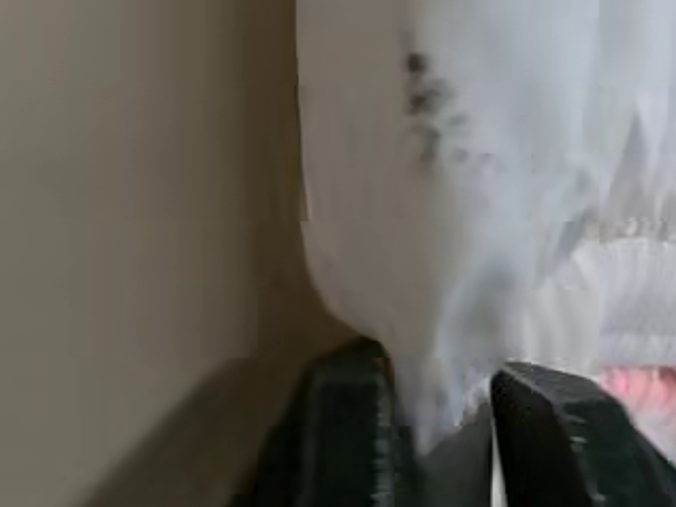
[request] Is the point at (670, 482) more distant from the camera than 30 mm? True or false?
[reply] True.
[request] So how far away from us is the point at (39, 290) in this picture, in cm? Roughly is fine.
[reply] 8
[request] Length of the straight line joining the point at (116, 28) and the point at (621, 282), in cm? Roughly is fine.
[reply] 8
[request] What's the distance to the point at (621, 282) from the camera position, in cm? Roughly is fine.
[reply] 12
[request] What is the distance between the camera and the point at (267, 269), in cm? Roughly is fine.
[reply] 10
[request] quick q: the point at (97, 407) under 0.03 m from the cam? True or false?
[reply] False.
